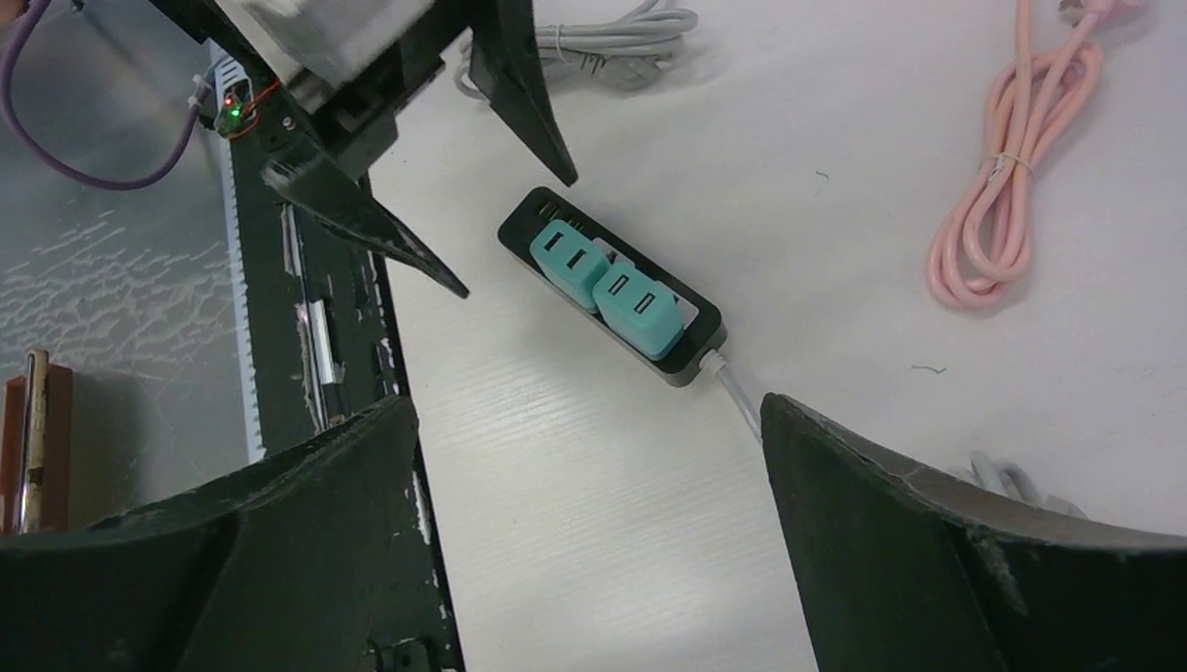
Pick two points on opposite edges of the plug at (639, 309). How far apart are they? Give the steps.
Actual size ≈ 5.3 cm
Opposite edges: (602, 279), (678, 340)
Size in pixels = √((678 - 602)² + (340 - 279)²) = 97 px
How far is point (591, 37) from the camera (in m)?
0.41
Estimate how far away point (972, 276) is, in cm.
32.5
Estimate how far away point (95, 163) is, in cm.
59.1
